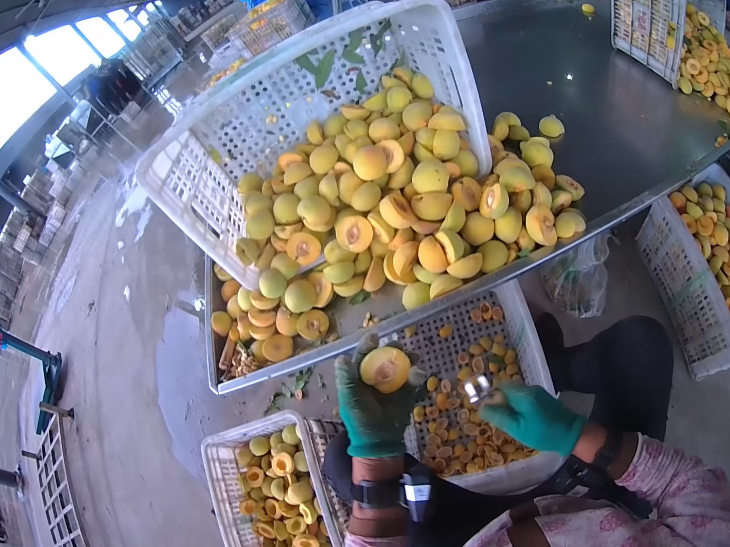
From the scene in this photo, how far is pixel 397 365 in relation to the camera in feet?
1.213

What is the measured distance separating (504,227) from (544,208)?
0.076 metres

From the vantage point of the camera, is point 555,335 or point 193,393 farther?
point 193,393

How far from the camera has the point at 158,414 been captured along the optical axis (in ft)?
3.933

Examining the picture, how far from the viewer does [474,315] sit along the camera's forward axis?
89.4 cm

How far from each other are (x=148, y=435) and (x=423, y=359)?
1402mm

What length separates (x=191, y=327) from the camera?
1.326m

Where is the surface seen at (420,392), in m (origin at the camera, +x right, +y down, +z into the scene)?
(0.155, 0.331, 0.855)

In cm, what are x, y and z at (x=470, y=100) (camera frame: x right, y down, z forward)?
(17.2, -28.1, 45.5)

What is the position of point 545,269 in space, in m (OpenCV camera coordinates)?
(0.515, -0.012, 0.826)

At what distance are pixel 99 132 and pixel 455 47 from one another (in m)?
11.429

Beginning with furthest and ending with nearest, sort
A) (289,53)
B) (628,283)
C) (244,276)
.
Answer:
1. (628,283)
2. (244,276)
3. (289,53)

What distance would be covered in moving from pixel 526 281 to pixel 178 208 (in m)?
0.858

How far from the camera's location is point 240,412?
3.415ft

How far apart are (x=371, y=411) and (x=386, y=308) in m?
0.262

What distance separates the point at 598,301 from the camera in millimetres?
806

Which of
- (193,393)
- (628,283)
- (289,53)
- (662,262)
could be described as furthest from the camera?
(193,393)

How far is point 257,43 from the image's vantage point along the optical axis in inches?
48.92

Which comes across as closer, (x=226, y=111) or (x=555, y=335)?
(x=226, y=111)

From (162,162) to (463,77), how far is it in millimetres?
508

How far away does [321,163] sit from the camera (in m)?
0.600

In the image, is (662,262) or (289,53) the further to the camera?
(662,262)

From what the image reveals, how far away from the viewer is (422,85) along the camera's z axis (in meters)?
0.580
